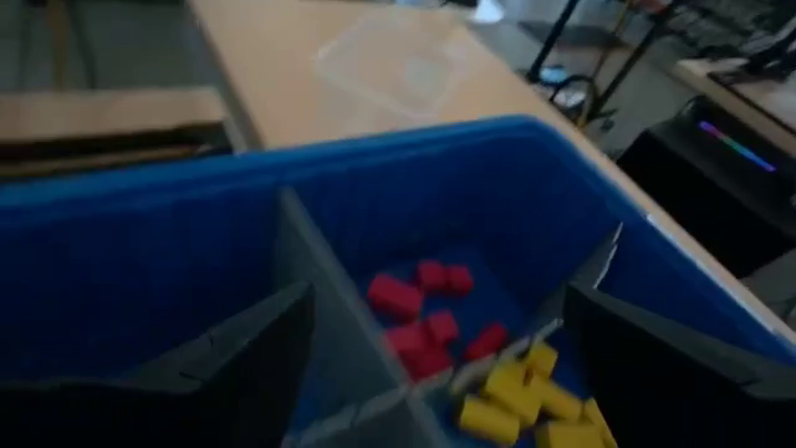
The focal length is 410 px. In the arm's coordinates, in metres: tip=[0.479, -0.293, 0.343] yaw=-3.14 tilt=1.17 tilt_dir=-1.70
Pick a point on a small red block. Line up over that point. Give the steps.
Small red block: pixel (440, 322)
Where the gripper would land: below the picture
Gap right in the picture ≈ 0.117 m
Gap up in the picture ≈ 0.173 m
Picture right, in the arm's axes = (cos(yaw), sin(yaw)) = (cos(-3.14), sin(-3.14)) = (-1.000, -0.002)
Picture up, in the arm's axes = (-sin(yaw), cos(yaw)) = (0.002, -1.000)
Move = gap right · picture right + gap up · picture up = 0.117 · (-1.000, -0.002) + 0.173 · (0.002, -1.000) = (-0.117, -0.173) m
Target = tip + move = (0.479, -0.293) + (-0.117, -0.173) = (0.362, -0.466) m
Length of the move = √((-0.117)² + (-0.173)²) = 0.209 m
Lined up to begin with (within 0.02 m)? 0.209 ≥ 0.02, so no
